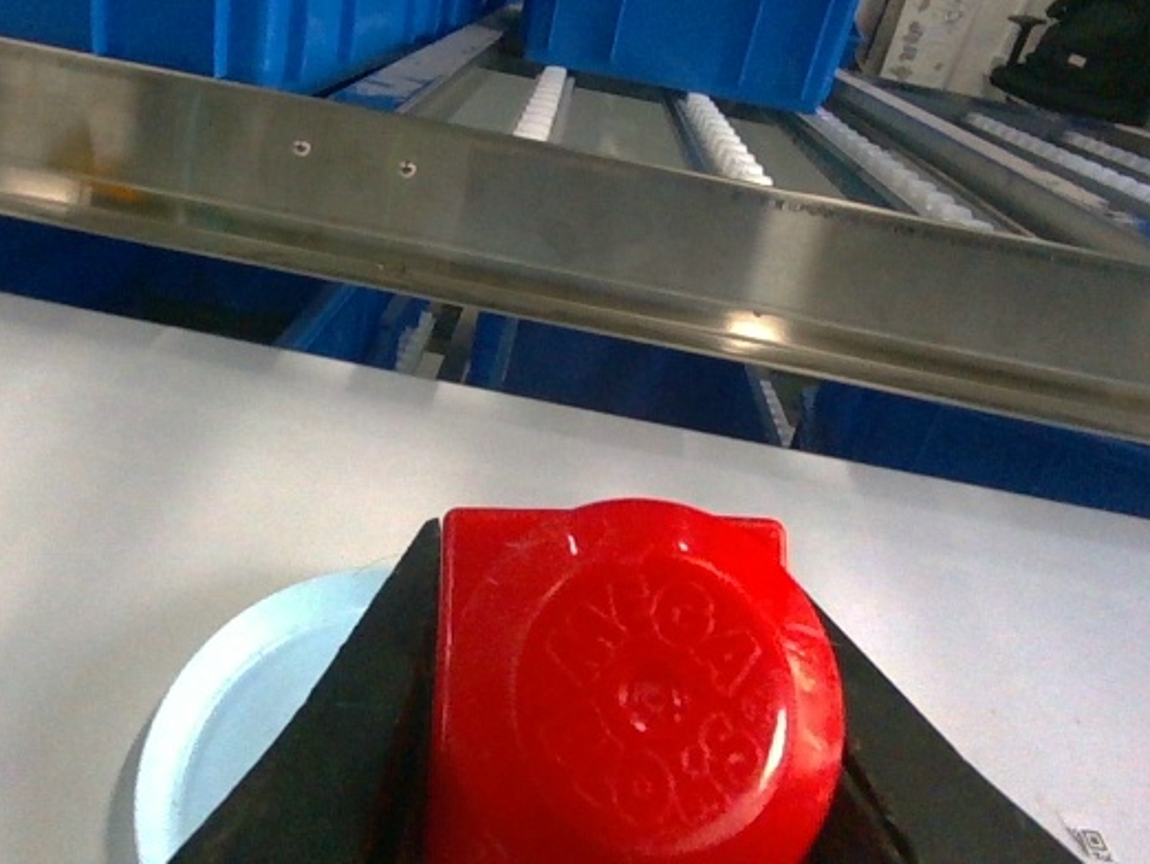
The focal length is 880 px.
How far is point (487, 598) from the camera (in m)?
0.072
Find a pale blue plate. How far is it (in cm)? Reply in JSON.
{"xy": [247, 710], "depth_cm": 35.6}
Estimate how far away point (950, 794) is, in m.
0.061
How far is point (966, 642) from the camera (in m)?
0.461
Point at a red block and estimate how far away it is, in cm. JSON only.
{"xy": [631, 699], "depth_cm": 6.4}
